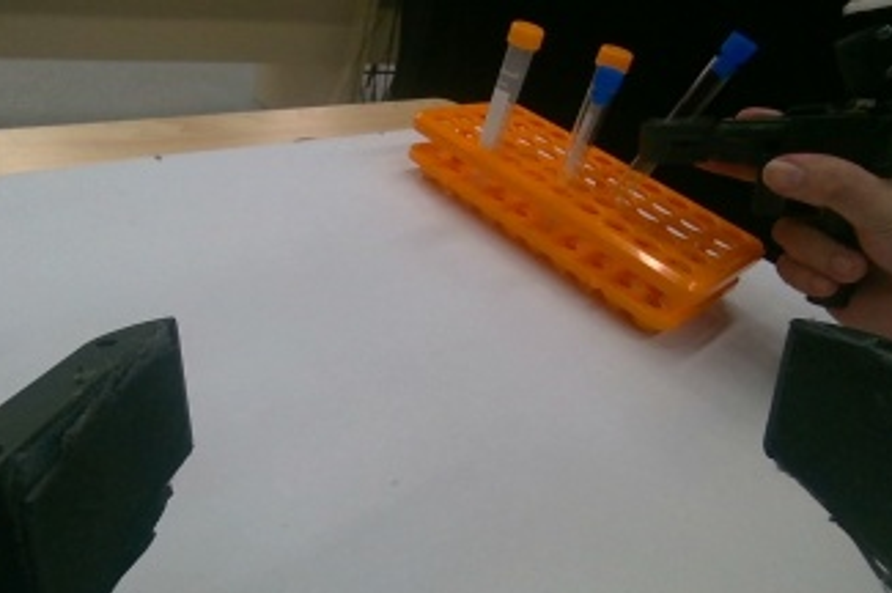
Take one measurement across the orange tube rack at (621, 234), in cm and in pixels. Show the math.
True size ≈ 24.4 cm
Edge pixels: (418, 115), (719, 296)
Size in pixels = √((719 - 418)² + (296 - 115)²) = 351 px
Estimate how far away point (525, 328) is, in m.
0.348
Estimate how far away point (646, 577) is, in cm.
23.7
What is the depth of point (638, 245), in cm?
36.6
